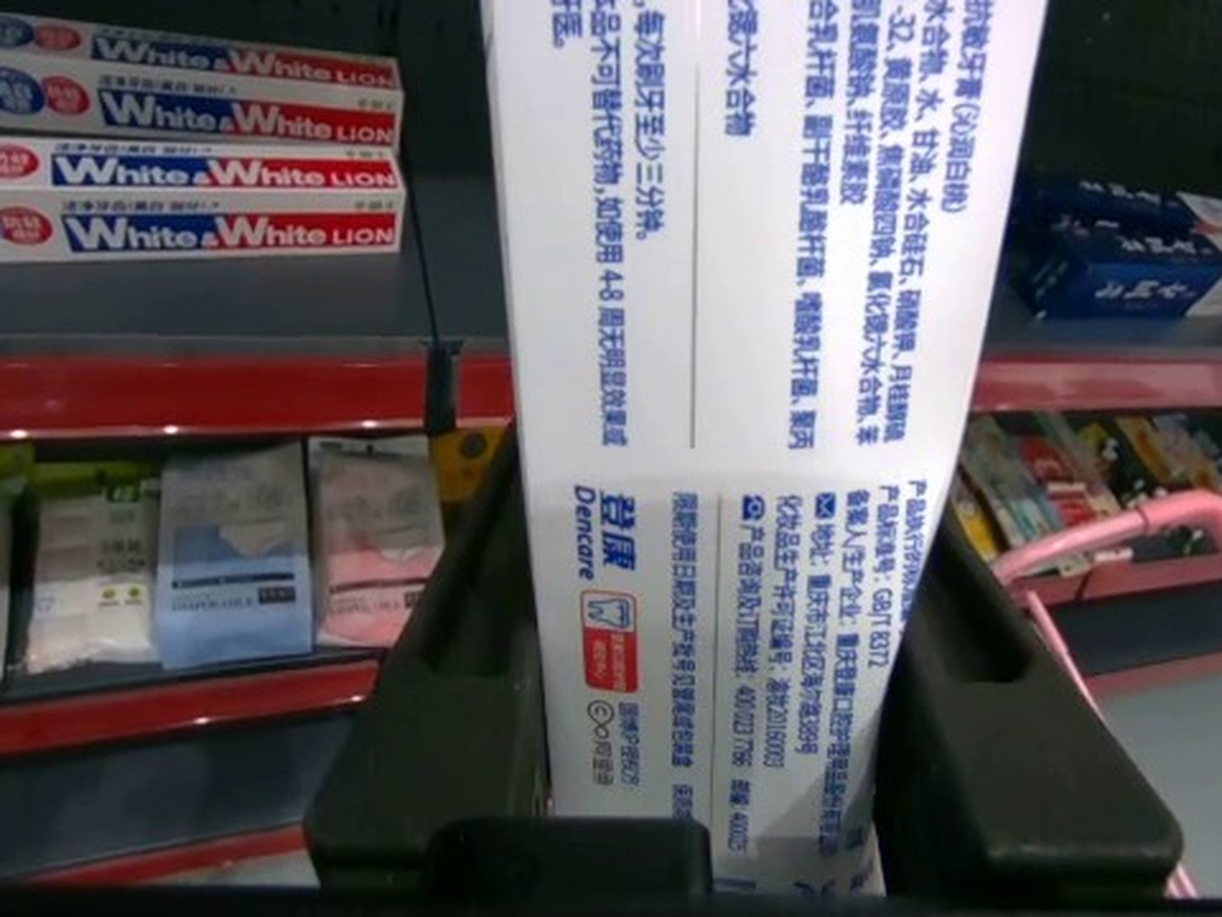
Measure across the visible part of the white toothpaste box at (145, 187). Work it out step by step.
Physical size ≈ 5.6 cm
Edges: (143, 259), (147, 140)
Apparent size = √((147 − 143)² + (259 − 140)²) = 119 px
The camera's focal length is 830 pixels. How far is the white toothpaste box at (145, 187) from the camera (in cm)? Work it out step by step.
Depth = focal length × physical size / apparent size = 830 × 5.6 / 119 = 39.1 cm
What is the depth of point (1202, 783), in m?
1.514
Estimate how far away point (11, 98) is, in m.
0.423
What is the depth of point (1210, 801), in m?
1.497
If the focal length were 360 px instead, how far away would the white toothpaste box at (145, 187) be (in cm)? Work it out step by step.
Depth = focal length × physical size / apparent size = 360 × 5.6 / 119 = 16.9 cm
